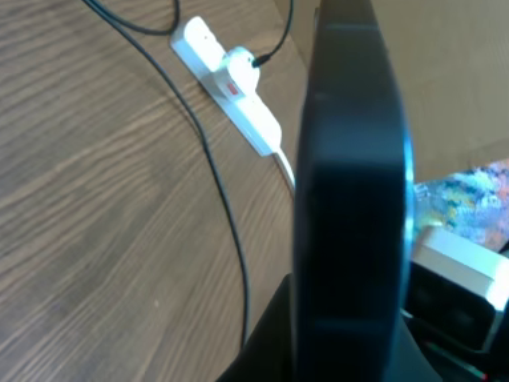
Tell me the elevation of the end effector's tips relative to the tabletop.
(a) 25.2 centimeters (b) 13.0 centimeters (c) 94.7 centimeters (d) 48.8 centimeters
a
